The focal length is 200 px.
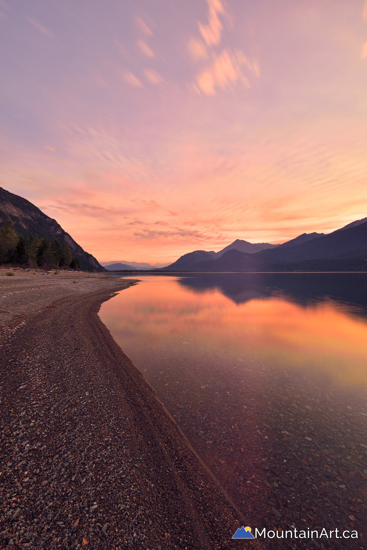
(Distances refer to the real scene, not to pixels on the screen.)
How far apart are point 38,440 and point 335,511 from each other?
9.55 m

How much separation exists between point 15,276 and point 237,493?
82726mm

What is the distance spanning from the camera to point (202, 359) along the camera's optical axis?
16.2 metres

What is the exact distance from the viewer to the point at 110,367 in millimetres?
13633

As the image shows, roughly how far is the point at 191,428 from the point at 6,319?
69.5 feet

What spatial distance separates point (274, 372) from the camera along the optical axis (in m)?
14.4

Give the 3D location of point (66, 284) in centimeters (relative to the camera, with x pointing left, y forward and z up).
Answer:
(3133, 5494, -268)

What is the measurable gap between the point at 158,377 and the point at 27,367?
306 inches

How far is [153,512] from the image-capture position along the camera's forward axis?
5293mm

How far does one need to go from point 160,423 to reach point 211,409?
9.19ft

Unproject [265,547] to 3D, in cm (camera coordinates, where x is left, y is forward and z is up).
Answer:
(-198, 497, -662)

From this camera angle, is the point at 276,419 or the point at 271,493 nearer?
the point at 271,493

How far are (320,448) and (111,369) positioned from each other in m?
11.5

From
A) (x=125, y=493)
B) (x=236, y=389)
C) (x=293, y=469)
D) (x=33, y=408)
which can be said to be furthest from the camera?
(x=236, y=389)

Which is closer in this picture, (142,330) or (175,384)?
(175,384)

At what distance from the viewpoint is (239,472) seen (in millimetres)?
7008

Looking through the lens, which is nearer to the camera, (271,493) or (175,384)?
(271,493)

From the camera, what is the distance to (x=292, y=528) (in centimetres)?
548

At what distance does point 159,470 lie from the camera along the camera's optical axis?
6613 mm

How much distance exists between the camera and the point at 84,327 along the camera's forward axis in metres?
21.1

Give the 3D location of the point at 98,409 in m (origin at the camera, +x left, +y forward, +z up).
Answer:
(3.82, 9.24, -6.04)

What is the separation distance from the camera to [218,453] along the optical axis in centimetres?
769

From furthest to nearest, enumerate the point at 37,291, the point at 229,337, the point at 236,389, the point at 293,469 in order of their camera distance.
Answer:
the point at 37,291 → the point at 229,337 → the point at 236,389 → the point at 293,469
